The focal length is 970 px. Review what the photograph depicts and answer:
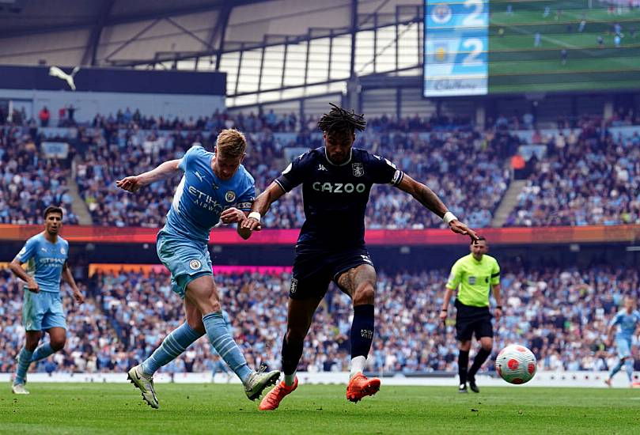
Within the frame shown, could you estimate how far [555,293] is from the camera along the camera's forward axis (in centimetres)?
4112

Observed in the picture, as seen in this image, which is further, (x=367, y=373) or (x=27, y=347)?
(x=367, y=373)

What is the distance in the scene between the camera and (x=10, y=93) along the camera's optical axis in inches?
1966

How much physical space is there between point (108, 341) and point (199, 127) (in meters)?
16.1

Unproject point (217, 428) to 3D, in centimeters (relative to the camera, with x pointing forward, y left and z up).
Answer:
(729, 76, -158)

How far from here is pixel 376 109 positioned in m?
53.8

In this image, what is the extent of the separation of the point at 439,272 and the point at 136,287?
1365 cm

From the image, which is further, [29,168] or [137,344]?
[29,168]

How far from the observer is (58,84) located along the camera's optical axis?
50625 millimetres

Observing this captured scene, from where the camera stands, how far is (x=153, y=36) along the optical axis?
174 feet

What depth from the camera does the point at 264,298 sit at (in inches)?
1604

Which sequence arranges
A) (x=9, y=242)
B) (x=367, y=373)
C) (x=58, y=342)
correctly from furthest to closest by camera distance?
(x=9, y=242) → (x=367, y=373) → (x=58, y=342)

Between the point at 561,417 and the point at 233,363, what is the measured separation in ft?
11.2

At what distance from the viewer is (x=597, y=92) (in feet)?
151

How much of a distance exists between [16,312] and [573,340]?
69.9 feet

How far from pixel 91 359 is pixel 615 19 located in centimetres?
2803

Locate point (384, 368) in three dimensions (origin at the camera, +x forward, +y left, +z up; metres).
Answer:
(36.44, -2.43, -5.67)

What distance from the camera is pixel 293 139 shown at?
164 ft

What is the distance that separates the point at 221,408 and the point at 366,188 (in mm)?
2921

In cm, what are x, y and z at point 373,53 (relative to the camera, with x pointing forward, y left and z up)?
(5472, -302, 923)

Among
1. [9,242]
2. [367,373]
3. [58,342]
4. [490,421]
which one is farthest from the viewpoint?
[9,242]

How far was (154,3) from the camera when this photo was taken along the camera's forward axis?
170ft
